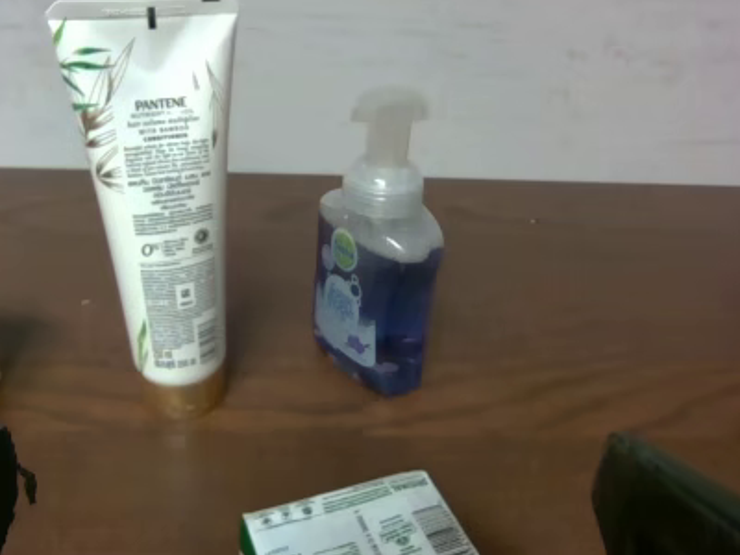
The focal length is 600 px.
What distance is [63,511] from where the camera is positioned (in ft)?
0.871

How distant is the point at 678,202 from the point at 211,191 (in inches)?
20.82

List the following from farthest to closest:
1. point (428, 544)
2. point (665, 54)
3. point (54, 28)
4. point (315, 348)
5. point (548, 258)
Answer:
point (665, 54)
point (548, 258)
point (315, 348)
point (428, 544)
point (54, 28)

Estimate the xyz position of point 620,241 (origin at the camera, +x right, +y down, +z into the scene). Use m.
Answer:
(0.216, -0.032, 0.550)

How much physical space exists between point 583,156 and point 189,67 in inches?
19.27

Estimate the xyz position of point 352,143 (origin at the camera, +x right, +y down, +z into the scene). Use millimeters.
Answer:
(-19, -133, 596)

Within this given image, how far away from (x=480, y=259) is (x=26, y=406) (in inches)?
13.59

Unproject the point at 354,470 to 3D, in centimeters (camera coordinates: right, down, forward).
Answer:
(-0.9, 9.7, 30.7)

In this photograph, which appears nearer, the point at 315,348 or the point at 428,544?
the point at 428,544

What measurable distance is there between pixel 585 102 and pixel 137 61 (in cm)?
48.4

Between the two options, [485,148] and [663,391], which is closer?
[663,391]

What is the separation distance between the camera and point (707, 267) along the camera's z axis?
1.724ft

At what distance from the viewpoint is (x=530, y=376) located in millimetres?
384

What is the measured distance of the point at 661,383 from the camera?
393 mm

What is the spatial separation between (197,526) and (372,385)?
0.418 ft

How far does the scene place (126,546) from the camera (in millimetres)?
256

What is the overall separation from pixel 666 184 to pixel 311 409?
50.4 cm

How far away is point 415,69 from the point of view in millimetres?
561

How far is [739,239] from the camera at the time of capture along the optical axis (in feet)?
1.887

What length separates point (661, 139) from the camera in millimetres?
634

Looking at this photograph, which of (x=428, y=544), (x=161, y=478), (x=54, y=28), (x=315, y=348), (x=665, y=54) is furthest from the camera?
(x=665, y=54)

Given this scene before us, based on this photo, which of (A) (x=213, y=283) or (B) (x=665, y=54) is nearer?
(A) (x=213, y=283)

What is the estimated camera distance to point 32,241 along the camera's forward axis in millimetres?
455
